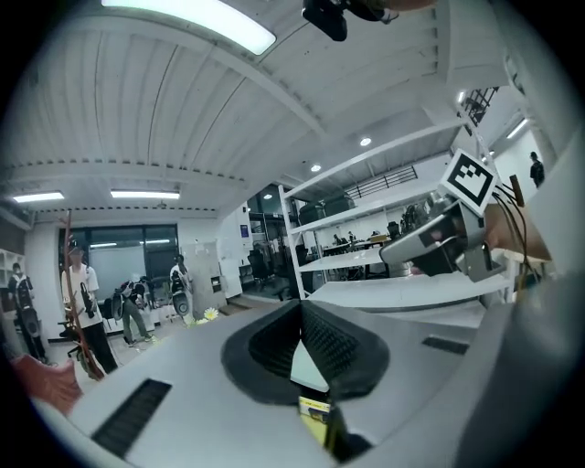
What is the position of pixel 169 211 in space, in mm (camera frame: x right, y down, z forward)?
(-3423, -599, 2971)

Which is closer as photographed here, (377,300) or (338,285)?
(377,300)

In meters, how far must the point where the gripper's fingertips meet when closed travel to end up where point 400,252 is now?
0.15

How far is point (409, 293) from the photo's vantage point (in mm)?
944

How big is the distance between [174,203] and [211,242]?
1.43m

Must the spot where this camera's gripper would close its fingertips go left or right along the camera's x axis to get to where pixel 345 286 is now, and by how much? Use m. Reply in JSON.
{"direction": "right", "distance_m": 0.609}

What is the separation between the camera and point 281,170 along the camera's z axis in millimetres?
2321

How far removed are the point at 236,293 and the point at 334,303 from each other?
10.476 feet

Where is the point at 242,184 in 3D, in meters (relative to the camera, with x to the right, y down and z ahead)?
(-1.145, -1.080, 2.808)

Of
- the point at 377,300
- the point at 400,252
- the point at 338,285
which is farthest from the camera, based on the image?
the point at 338,285

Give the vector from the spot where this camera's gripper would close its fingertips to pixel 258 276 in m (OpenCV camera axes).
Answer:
(-1.094, 1.215, 3.770)

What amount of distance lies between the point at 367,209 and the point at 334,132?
141.4 centimetres

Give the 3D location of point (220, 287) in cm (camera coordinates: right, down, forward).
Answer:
(-197.4, 143.6, 326.5)

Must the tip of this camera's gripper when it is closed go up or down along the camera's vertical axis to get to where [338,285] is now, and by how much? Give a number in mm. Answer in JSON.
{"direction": "down", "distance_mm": 614}

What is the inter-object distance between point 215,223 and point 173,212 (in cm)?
128.9

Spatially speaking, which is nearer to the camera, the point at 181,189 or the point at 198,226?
the point at 181,189

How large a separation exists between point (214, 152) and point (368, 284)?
2810 millimetres

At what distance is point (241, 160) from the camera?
2.16 meters

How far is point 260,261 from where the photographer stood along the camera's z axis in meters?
4.10

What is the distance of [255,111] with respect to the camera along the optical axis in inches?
51.93

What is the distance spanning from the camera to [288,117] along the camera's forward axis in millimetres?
1511

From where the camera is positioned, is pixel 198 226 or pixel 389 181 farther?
pixel 389 181

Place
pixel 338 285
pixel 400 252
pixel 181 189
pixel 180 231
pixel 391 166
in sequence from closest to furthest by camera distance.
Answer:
pixel 400 252 → pixel 391 166 → pixel 338 285 → pixel 181 189 → pixel 180 231

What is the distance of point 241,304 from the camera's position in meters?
2.91

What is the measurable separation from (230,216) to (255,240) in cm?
135.5

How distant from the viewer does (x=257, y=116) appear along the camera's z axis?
1391 mm

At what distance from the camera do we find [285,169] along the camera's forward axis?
2295 millimetres
